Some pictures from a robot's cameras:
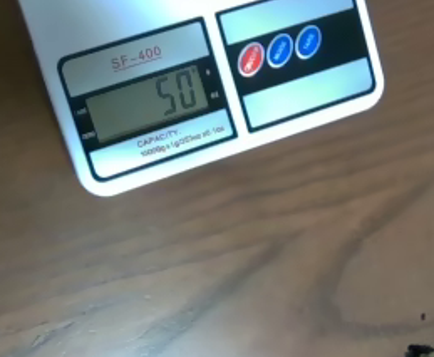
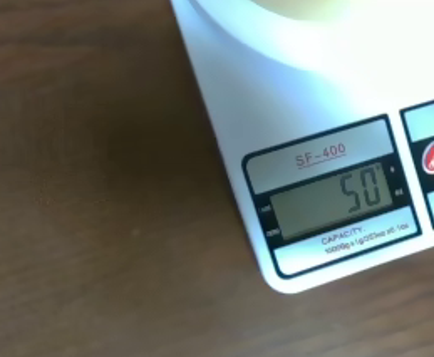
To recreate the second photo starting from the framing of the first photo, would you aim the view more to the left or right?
left
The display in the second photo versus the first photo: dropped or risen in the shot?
dropped
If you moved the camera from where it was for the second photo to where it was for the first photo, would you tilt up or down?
down
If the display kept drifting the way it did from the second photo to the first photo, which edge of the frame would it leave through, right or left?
left
